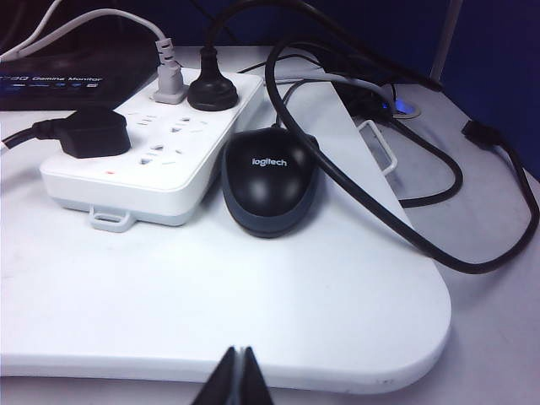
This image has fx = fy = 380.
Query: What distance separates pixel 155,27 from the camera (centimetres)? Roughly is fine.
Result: 28
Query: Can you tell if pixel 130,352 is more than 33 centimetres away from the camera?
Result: Nope
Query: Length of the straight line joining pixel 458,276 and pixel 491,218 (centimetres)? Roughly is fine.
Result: 9
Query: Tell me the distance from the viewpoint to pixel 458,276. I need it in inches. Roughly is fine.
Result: 11
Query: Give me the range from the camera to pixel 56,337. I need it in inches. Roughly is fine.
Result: 6
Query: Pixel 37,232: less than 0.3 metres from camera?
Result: Yep
